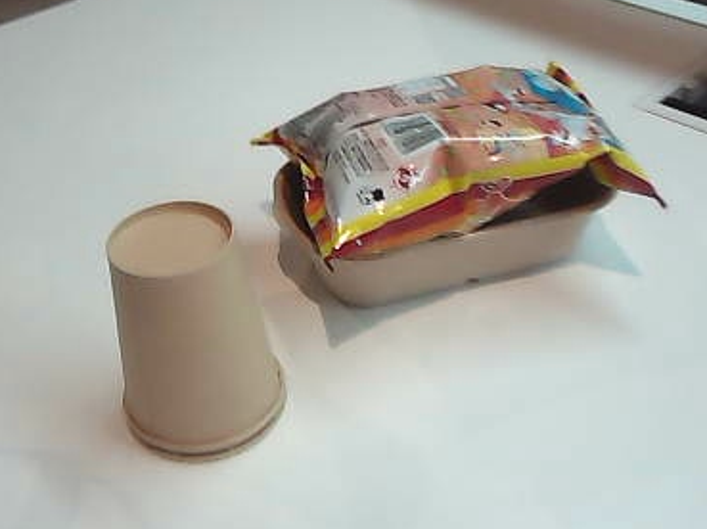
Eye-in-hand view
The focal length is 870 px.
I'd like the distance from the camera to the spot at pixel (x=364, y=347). It's roughly 0.448m from the lens.
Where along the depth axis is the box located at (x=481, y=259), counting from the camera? I'd say 0.461m.
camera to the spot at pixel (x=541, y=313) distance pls 0.462m, roughly.
